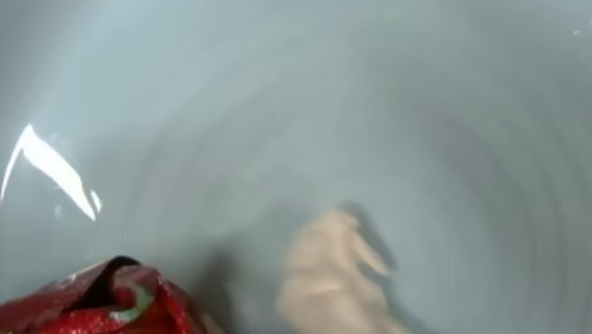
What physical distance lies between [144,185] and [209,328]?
3.2cm

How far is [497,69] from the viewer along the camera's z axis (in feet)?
0.382

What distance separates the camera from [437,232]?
0.388ft

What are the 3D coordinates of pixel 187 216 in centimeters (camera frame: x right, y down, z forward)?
(-2.2, 1.0, 11.4)

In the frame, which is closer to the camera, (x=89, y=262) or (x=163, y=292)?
(x=163, y=292)

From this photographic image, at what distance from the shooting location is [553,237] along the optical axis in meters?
0.120

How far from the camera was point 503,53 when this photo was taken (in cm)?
11.6

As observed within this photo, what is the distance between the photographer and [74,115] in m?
0.111

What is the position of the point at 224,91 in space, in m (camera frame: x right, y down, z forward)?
(-0.014, -0.015, 0.113)

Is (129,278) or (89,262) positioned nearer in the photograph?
(129,278)

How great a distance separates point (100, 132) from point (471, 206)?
0.078 metres

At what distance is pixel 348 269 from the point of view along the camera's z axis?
0.377 ft

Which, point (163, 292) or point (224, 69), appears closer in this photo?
point (163, 292)

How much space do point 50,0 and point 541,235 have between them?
0.110 meters

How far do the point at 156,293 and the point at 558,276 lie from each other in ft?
0.284

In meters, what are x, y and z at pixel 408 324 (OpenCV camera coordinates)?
(0.024, 0.034, 0.119)

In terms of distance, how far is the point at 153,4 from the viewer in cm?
11.0

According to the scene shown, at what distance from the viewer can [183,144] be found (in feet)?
0.372

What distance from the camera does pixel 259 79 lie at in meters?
0.114
